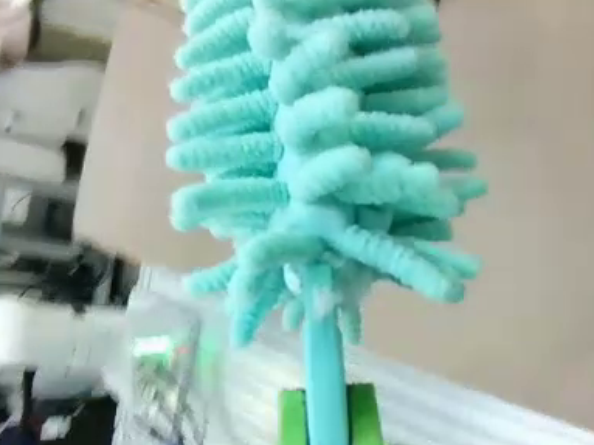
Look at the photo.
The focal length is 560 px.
[request] So how far away from us is point (x=323, y=416) in this picture?
a. 18.0 centimeters b. 11.7 centimeters c. 43.1 centimeters d. 27.9 centimeters
[reply] b.
[request] Estimate depth: point (x=6, y=436).
a. 60.5 centimeters b. 212.7 centimeters c. 113.4 centimeters
[reply] b.
[request] Distance of point (x=34, y=334) relative to point (x=203, y=419)?
a. 161.9 centimeters b. 34.7 centimeters c. 74.9 centimeters d. 350.0 centimeters
[reply] b.
[request] distance point (x=428, y=369) and point (x=14, y=185)
a. 434.6 centimeters b. 220.5 centimeters
[reply] b.
[request] I'm trying to tell which is farther from the camera, point (x=428, y=369) or point (x=324, y=242).
a. point (x=428, y=369) b. point (x=324, y=242)
[reply] a.
[request] Depth reading at point (x=203, y=419)?
a. 189.8 centimeters b. 98.0 centimeters c. 712.5 centimeters d. 367.7 centimeters
[reply] b.
[request] Need depth of point (x=14, y=185) from the camera.
a. 437.6 centimeters b. 223.8 centimeters c. 114.5 centimeters d. 855.8 centimeters
[reply] b.
